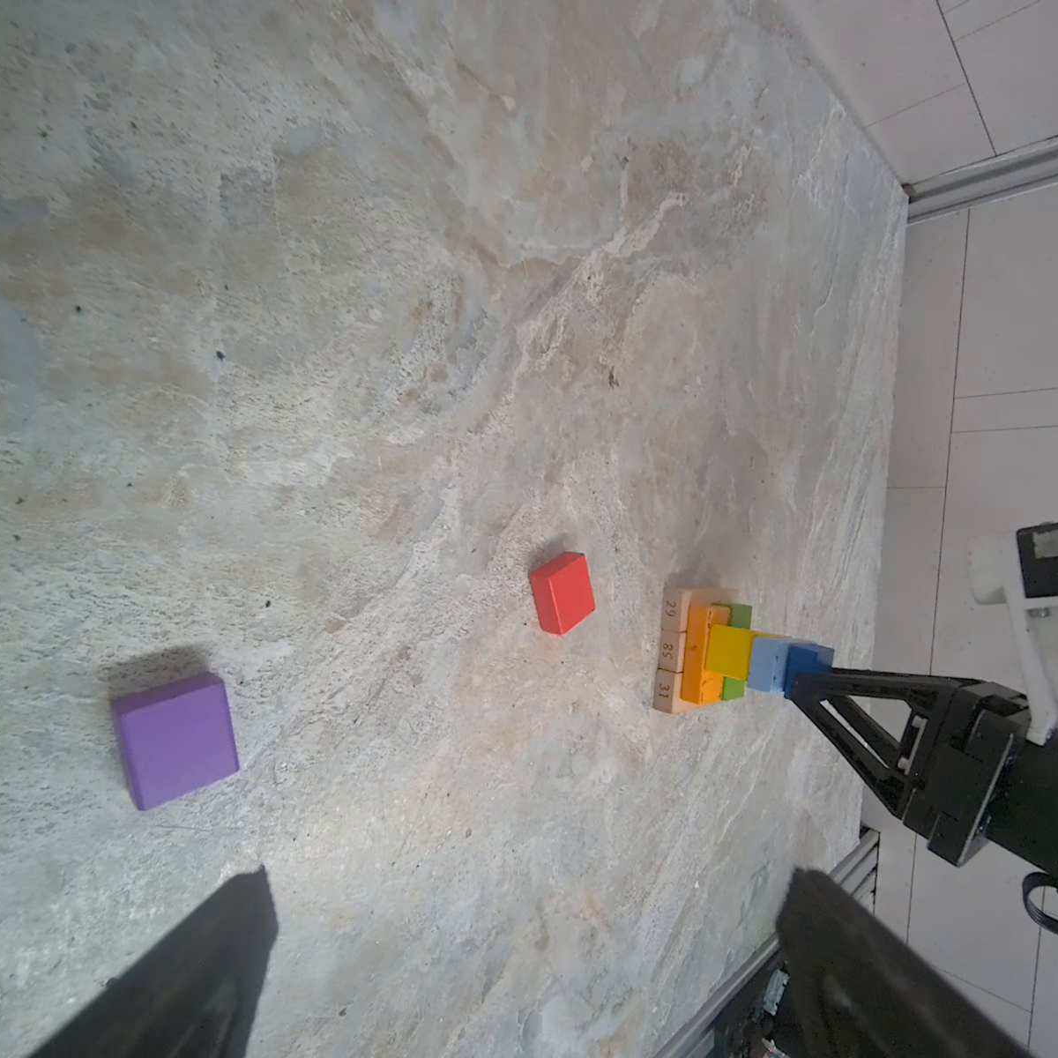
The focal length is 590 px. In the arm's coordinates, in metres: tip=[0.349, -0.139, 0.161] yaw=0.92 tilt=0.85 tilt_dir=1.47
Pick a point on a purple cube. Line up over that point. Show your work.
Purple cube: at (173, 721)
Going straight down, the gripper lands at: (227, 715)
Offset right in the image ≈ -0.015 m
Offset up in the image ≈ 0.002 m
Image right, in the arm's axes = (cos(yaw), sin(yaw)) = (cos(0.92), sin(0.92)) = (0.606, 0.796)
Image up, in the arm's axes = (-sin(yaw), cos(yaw)) = (-0.796, 0.606)
Move = offset right · image right + offset up · image up = -0.015 · (0.606, 0.796) + 0.002 · (-0.796, 0.606) = (-0.011, -0.011) m
Target = tip + move = (0.349, -0.139) + (-0.011, -0.011) = (0.338, -0.150) m
Length of the move = √((-0.011)² + (-0.011)²) = 0.016 m
Lined up to begin with (within 0.02 m)? 0.016 < 0.02, so yes
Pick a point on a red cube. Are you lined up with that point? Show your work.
Red cube: at (561, 582)
Going straight down, the gripper lands at: (227, 715)
Offset right in the image ≈ 0.157 m
Offset up in the image ≈ 0.029 m
Image right, in the arm's axes = (cos(yaw), sin(yaw)) = (cos(0.92), sin(0.92)) = (0.606, 0.796)
Image up, in the arm's axes = (-sin(yaw), cos(yaw)) = (-0.796, 0.606)
Move = offset right · image right + offset up · image up = 0.157 · (0.606, 0.796) + 0.029 · (-0.796, 0.606) = (0.072, 0.143) m
Target = tip + move = (0.349, -0.139) + (0.072, 0.143) = (0.421, 0.004) m
Length of the move = √(0.072² + 0.143²) = 0.160 m
Lined up (within 0.02 m)? 0.160 ≥ 0.02, so no
